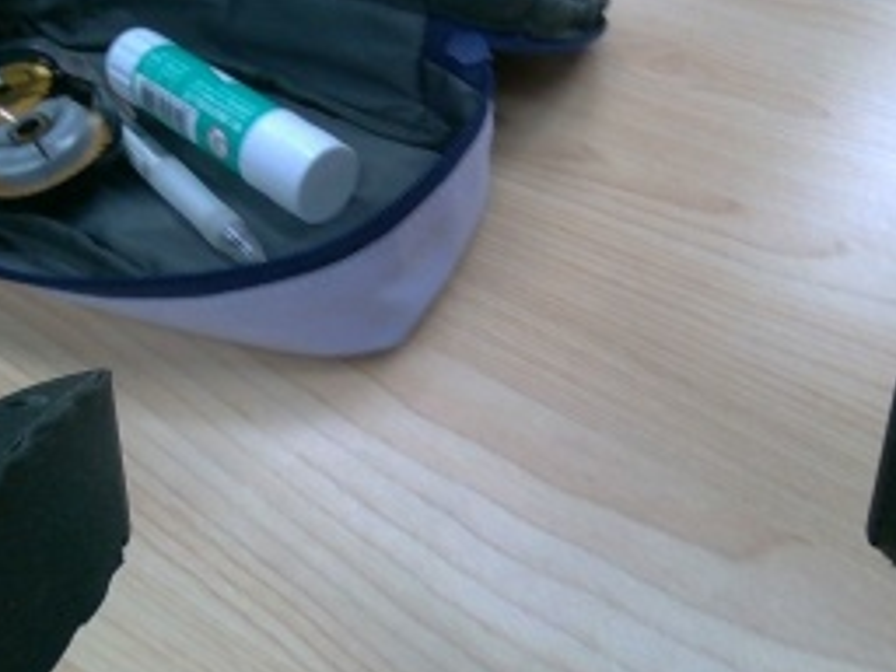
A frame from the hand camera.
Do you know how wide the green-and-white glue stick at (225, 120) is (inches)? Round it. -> Approx. 1 in.
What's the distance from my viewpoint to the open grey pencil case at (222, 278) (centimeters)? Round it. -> Approx. 18 cm.
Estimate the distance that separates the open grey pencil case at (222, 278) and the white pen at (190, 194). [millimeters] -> Approx. 60 mm.
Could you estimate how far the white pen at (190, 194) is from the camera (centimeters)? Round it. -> Approx. 23 cm.
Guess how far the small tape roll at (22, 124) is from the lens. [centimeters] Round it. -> Approx. 23 cm.
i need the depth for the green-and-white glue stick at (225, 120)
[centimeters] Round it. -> Approx. 23 cm.
